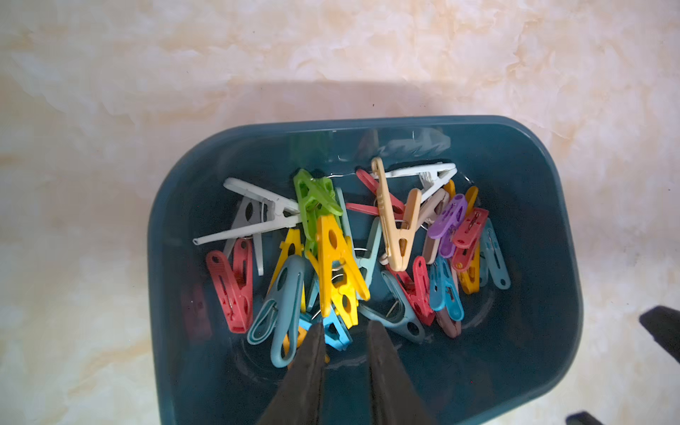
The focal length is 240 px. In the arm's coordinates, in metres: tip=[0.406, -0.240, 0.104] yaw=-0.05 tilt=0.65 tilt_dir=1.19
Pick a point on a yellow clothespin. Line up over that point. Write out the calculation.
Yellow clothespin: pixel (335, 265)
Going straight down, the gripper lands at: (319, 303)
Error right in the image ~ 0.011 m
Error up in the image ~ 0.023 m
Image right, in the arm's axes = (cos(yaw), sin(yaw)) = (cos(-0.05), sin(-0.05)) = (0.999, -0.050)
Image up, in the arm's axes = (-sin(yaw), cos(yaw)) = (0.050, 0.999)
Move = error right * image right + error up * image up = 0.011 * (0.999, -0.050) + 0.023 * (0.050, 0.999) = (0.012, 0.022) m
New position = tip + move = (0.406, -0.240) + (0.012, 0.022) = (0.418, -0.218) m
Distance to move = sqrt(0.012**2 + 0.022**2) = 0.025 m
Already lined up (within 0.02 m)? 0.025 >= 0.02, so no
